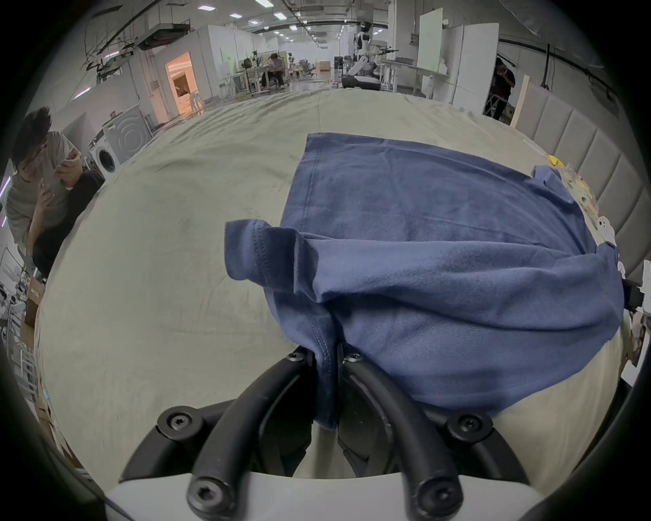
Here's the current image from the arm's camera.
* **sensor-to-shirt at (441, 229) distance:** 129 millimeters
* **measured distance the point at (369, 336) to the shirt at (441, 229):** 96 millimeters
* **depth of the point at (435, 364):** 84 millimeters
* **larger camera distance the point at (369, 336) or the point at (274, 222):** the point at (274, 222)
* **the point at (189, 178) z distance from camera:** 206 millimeters
